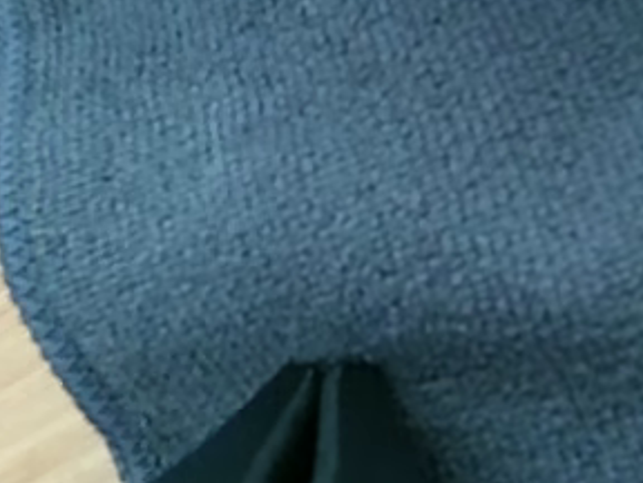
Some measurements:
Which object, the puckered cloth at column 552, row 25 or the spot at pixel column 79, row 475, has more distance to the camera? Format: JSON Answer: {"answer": "spot at pixel column 79, row 475"}
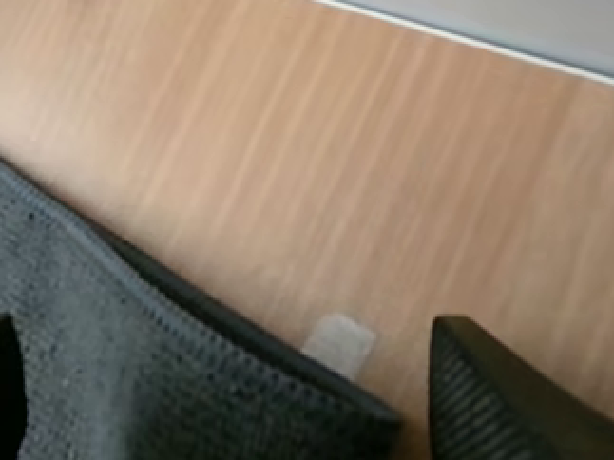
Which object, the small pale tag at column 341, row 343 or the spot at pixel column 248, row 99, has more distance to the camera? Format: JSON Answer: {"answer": "spot at pixel column 248, row 99"}
